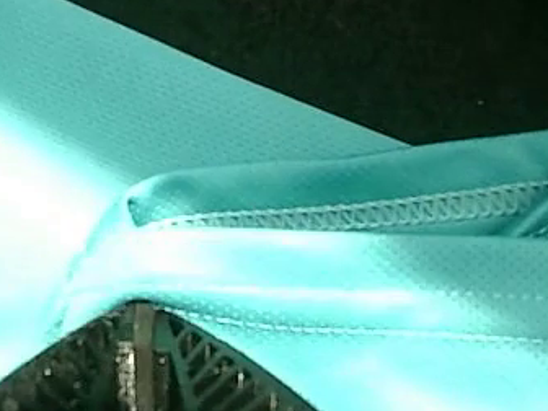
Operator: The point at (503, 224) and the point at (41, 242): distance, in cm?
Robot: About 9 cm.
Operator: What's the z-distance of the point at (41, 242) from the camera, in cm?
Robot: About 14 cm.
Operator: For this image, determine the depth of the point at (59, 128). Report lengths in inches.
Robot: About 6 in.
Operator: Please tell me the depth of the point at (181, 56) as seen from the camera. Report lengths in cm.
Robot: About 15 cm.
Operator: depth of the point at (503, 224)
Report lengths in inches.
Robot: About 6 in.
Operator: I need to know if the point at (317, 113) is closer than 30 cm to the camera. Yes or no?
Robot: Yes.
